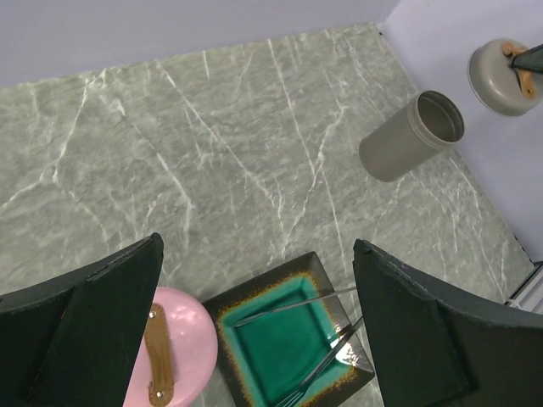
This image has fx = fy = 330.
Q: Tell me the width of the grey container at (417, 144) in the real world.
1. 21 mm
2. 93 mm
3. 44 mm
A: 2
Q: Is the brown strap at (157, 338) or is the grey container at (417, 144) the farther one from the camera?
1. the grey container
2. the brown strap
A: 1
